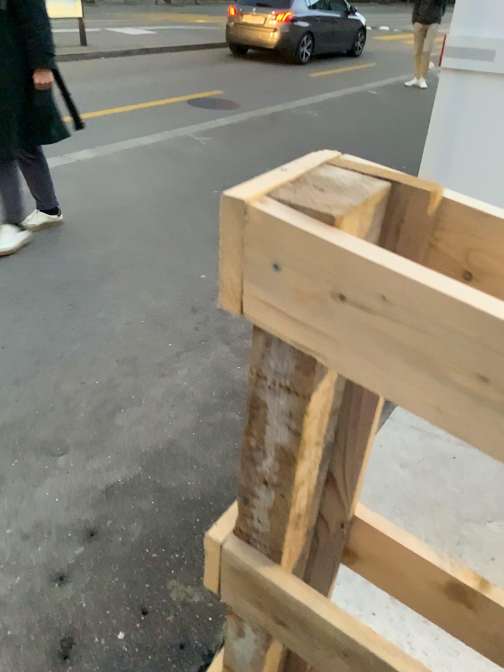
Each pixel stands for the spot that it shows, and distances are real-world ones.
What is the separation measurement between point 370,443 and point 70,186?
3458 mm

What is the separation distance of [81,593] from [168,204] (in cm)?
287

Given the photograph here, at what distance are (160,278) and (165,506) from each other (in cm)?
149

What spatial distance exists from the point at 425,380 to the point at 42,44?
9.40 ft

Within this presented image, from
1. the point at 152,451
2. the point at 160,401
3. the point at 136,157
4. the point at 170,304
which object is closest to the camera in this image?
the point at 152,451

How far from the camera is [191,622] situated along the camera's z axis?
129 centimetres

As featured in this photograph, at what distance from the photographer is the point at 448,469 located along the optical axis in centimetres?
173

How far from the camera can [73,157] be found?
4.65 m

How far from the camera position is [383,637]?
51.6 inches

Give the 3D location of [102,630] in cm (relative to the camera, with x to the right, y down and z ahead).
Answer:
(-34, 69, 127)

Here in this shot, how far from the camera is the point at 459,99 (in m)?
2.83

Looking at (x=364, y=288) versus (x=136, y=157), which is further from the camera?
(x=136, y=157)

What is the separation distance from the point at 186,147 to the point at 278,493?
4.68 m

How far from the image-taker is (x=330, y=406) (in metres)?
0.66

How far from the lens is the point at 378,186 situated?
57 cm

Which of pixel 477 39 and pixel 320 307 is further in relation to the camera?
pixel 477 39

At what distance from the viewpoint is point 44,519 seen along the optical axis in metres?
1.53

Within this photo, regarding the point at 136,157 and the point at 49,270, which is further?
the point at 136,157

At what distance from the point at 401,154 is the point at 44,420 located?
2.63 meters

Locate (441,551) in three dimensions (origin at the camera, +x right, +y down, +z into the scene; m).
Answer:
(0.52, 0.61, 1.53)

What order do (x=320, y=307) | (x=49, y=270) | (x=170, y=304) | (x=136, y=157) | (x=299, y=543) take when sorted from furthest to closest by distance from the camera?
(x=136, y=157) → (x=49, y=270) → (x=170, y=304) → (x=299, y=543) → (x=320, y=307)

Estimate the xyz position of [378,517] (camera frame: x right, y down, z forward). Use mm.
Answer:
(201, 297, 878)

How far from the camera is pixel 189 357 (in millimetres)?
2250
